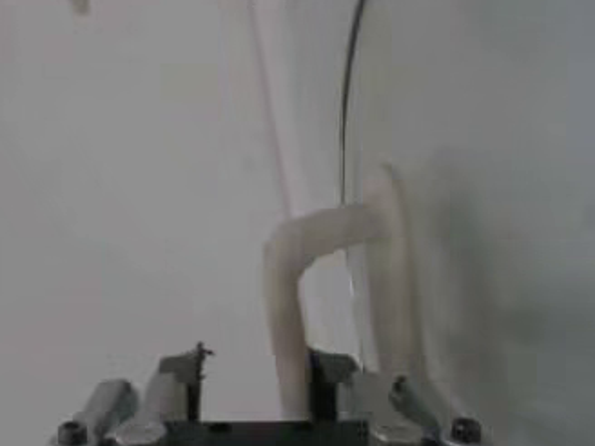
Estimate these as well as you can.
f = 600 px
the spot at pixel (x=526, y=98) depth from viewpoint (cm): 17
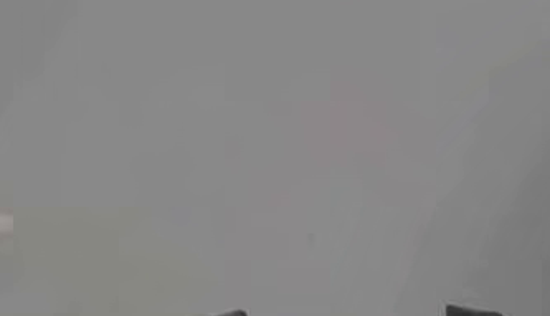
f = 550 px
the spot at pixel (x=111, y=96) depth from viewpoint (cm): 54
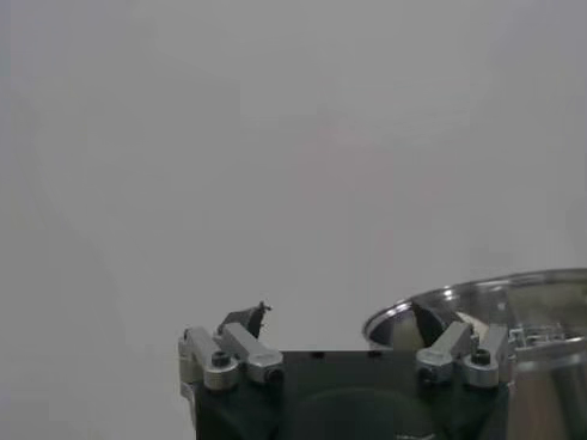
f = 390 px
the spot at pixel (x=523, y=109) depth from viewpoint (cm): 74
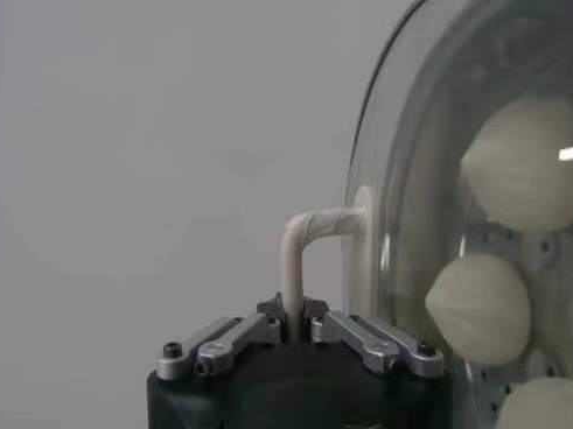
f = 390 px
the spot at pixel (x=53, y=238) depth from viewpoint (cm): 48
